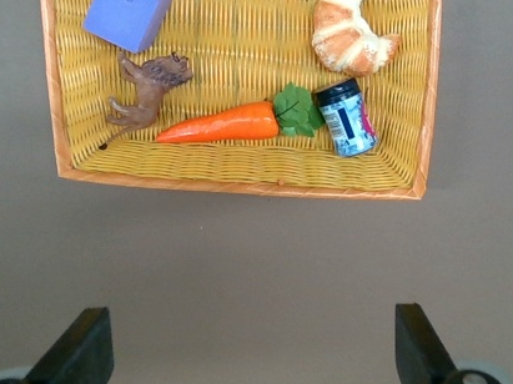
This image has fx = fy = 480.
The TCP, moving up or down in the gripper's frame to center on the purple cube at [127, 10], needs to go 15 centimetres up.
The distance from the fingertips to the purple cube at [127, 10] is 39 centimetres.
